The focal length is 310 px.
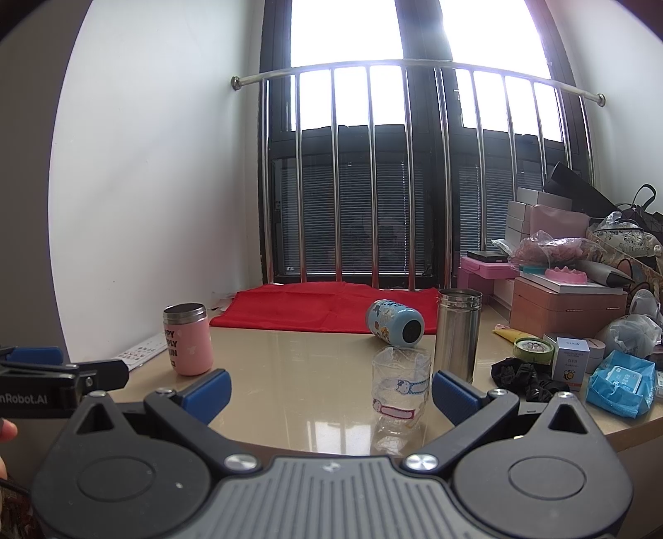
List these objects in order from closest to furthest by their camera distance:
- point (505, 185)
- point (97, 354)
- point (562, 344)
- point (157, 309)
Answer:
point (562, 344)
point (97, 354)
point (157, 309)
point (505, 185)

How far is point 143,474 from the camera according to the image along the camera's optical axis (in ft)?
0.149

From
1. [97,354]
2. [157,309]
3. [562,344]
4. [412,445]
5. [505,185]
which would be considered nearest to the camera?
[412,445]

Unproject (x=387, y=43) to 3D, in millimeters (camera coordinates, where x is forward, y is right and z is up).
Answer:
(947, 224, 1073)

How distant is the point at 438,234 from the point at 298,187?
0.521 meters

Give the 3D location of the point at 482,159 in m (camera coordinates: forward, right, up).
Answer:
(0.892, 0.506, 0.478)

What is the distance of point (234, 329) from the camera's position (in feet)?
2.387

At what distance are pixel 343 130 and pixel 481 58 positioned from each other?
2.344 ft

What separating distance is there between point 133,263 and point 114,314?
0.413 ft

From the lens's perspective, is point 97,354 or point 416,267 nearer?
point 97,354

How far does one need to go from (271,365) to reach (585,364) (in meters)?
0.524

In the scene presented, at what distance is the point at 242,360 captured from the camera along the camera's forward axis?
553 mm

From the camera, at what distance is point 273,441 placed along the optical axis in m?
0.325

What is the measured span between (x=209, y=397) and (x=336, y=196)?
97.9 cm

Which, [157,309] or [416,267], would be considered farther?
[416,267]

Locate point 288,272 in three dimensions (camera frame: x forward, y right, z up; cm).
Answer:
(120.2, -18.0, 10.6)

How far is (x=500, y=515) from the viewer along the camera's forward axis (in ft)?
0.123

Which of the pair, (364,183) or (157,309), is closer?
(157,309)

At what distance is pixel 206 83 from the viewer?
0.772 meters

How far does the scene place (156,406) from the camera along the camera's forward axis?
74 millimetres

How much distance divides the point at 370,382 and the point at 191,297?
0.620 metres

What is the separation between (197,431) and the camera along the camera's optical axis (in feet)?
0.217

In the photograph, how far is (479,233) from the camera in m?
1.019
